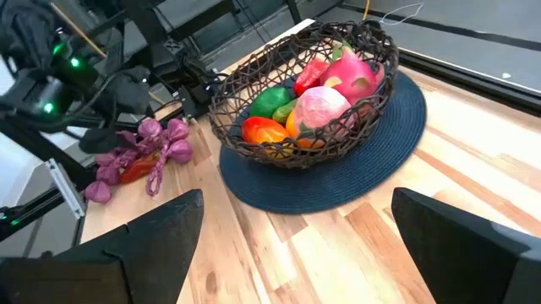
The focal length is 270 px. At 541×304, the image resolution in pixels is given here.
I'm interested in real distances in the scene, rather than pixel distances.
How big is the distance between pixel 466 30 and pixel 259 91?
2004 mm

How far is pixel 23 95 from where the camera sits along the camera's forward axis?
34.3 cm

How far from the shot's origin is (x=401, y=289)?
0.279 metres

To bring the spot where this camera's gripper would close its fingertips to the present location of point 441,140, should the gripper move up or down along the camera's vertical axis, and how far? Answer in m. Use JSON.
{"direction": "up", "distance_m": 0.034}

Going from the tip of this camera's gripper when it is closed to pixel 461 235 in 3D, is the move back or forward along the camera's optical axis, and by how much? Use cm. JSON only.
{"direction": "back", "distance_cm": 3.7}

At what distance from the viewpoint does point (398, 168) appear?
0.375 meters

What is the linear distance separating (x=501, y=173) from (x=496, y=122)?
0.279 feet

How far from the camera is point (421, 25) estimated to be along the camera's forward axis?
2158mm

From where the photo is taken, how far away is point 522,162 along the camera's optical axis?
12.46 inches

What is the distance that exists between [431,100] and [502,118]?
0.097 meters

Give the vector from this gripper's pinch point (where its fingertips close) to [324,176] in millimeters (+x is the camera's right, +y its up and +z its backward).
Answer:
(63, -19, -304)

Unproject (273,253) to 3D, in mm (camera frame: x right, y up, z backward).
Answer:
(-3, -136, -362)

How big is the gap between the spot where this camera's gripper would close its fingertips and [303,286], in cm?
25.3

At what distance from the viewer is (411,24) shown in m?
2.227

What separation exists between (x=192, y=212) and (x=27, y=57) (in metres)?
0.422

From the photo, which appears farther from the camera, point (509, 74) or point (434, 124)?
point (509, 74)

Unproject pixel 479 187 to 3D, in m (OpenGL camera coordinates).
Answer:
(0.239, -0.042, -0.317)

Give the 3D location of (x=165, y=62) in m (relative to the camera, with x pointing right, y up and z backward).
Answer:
(-0.243, 0.195, -0.599)

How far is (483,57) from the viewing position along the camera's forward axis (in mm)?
1666

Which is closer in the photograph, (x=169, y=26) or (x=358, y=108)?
(x=358, y=108)

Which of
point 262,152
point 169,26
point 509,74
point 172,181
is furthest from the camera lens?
point 509,74

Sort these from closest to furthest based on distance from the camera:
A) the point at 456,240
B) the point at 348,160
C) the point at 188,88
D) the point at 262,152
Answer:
the point at 456,240 → the point at 262,152 → the point at 348,160 → the point at 188,88

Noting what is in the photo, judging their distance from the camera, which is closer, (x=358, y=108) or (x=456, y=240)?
(x=456, y=240)

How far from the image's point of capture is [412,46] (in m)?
2.029

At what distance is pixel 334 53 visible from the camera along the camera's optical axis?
1.683ft

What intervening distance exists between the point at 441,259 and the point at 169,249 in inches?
3.14

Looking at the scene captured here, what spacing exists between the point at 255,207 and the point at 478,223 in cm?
36.9
